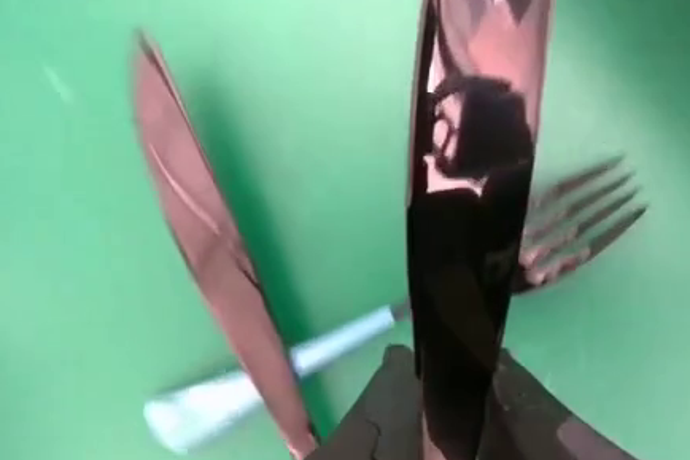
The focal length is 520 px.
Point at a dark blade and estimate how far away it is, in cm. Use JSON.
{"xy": [205, 231], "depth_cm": 14.9}
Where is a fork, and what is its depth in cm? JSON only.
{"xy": [191, 413], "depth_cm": 17.6}
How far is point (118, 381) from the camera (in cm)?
18.4
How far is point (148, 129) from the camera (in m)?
0.14
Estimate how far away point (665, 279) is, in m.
0.15
